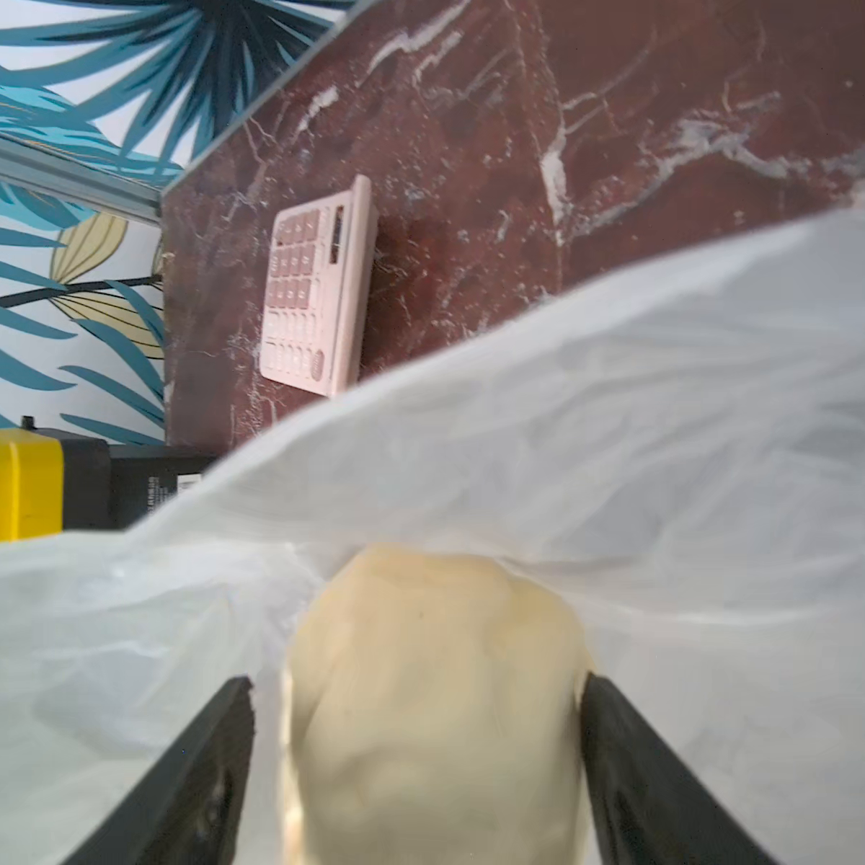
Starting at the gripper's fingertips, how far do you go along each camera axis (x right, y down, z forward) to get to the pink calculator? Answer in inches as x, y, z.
[-2.4, -5.4, 8.8]
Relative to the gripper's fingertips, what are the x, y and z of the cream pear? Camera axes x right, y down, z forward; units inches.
[0.1, -0.1, -0.4]
